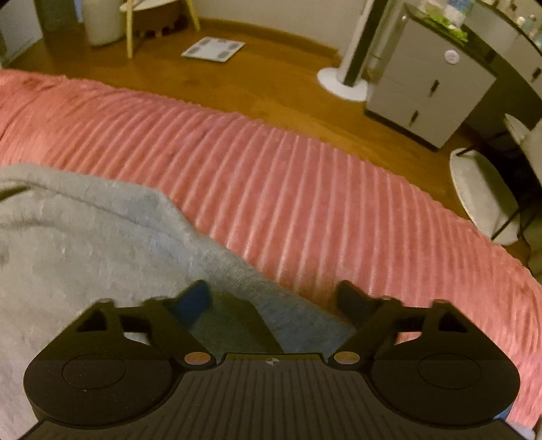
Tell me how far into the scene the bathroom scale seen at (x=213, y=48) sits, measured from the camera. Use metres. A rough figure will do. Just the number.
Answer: 1.06
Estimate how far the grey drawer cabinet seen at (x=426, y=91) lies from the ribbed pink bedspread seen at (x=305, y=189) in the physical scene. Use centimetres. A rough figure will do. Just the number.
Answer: 93
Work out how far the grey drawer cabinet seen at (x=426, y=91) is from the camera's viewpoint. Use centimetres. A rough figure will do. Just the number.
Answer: 73
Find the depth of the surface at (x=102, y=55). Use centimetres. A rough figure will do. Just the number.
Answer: 101
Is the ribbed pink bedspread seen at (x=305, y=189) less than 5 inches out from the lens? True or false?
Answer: false
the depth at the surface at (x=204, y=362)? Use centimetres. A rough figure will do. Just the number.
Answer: 6
